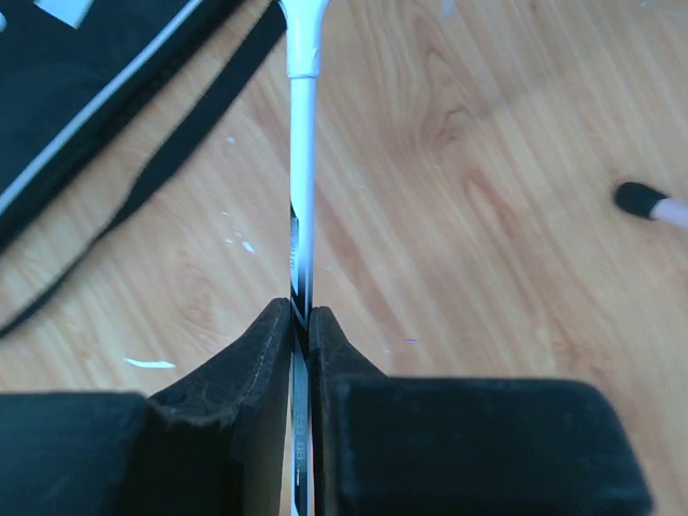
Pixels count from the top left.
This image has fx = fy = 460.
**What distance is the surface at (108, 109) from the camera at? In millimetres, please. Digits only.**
267

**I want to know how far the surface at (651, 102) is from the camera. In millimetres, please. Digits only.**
296

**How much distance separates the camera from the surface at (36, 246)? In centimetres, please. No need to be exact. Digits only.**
30

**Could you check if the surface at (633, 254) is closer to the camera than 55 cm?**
yes

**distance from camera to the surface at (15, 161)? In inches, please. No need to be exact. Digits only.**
10

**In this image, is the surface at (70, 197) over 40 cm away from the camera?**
no

